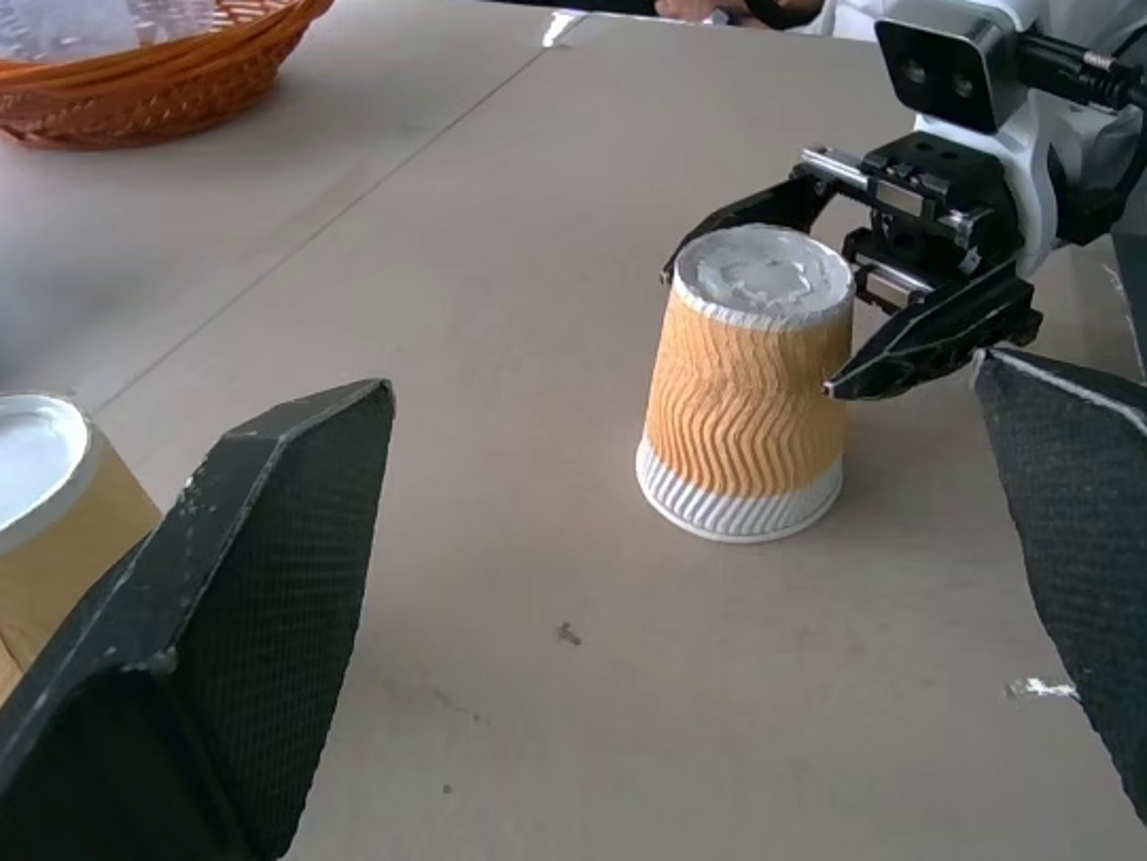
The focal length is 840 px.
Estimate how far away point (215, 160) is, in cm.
48.8
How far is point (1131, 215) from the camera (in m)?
0.32
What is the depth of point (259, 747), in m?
0.07
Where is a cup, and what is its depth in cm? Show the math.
Location: (743, 442)
Endpoints: (735, 542), (754, 224)
Apparent size = sqrt((754 - 735)**2 + (542 - 224)**2) = 319 px
Physical size ~ 10.1 cm
Distance from the camera = focal length * physical size / apparent size = 840 * 10.1 / 319 = 26.6 cm
